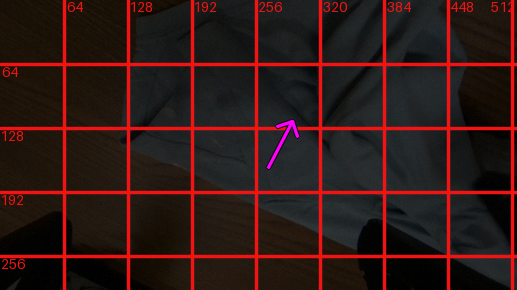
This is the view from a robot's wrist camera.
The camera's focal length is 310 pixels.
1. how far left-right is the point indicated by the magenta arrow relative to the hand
right: 6.7 centimetres
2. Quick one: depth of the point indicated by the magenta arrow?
roughly 27.0 centimetres
